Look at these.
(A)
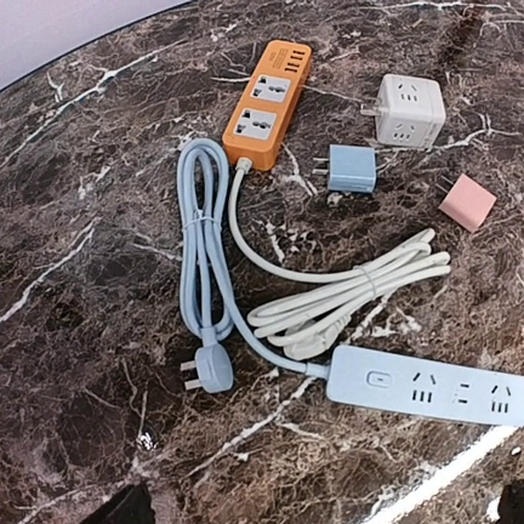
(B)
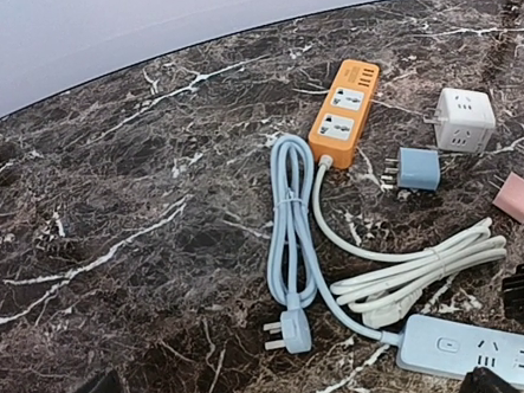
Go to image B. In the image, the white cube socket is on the right.
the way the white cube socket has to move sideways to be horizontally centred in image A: left.
